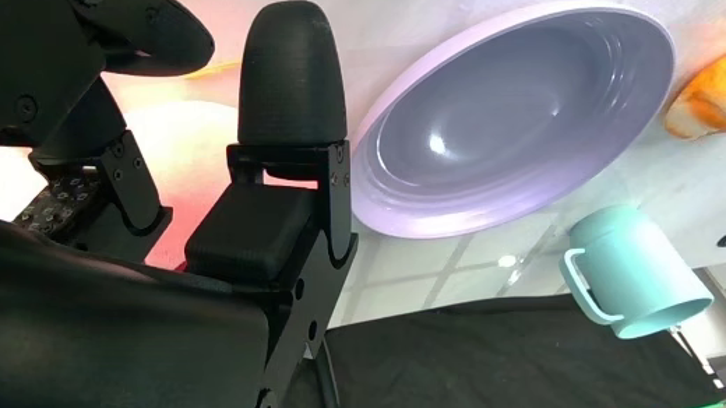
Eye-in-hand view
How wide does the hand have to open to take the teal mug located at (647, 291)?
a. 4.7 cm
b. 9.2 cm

b.

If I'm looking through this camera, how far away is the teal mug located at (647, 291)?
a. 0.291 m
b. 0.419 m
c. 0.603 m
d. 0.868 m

b.

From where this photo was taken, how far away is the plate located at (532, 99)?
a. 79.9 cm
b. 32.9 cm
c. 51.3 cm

b.

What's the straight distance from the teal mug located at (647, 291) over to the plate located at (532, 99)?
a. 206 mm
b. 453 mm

a.

